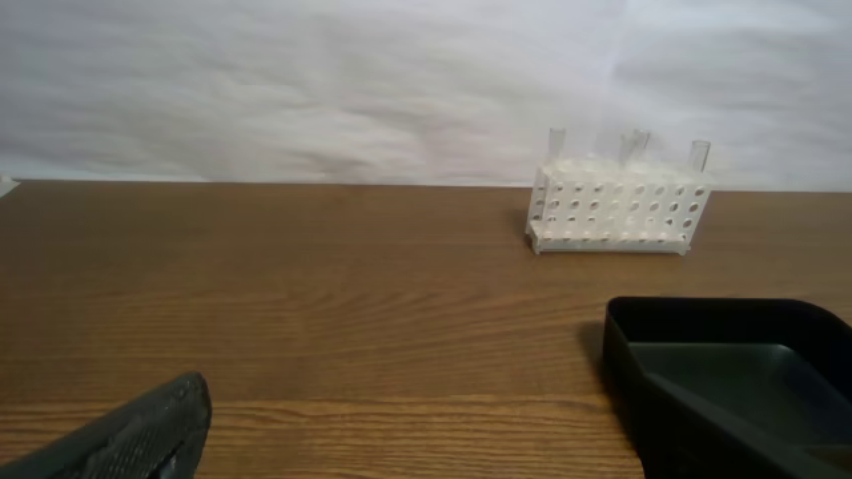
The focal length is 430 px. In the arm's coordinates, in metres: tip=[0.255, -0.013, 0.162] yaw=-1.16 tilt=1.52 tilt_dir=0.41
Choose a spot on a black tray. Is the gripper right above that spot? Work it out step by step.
Black tray: pixel (728, 367)
Going straight down, the gripper lands: below the image
Gap right in the image ≈ 0.249 m
Gap up in the image ≈ 0.189 m
Image right, in the arm's axes = (cos(yaw), sin(yaw)) = (cos(-1.16), sin(-1.16)) = (0.399, -0.917)
Image up, in the arm's axes = (-sin(yaw), cos(yaw)) = (0.917, 0.399)
Move = gap right × image right + gap up × image up = 0.249 × (0.399, -0.917) + 0.189 × (0.917, 0.399) = (0.273, -0.153) m
Target = tip + move = (0.255, -0.013) + (0.273, -0.153) = (0.528, -0.166) m
Distance to move = √(0.273² + (-0.153)²) = 0.313 m
Lined up (within 0.02 m)? 0.313 ≥ 0.02, so no
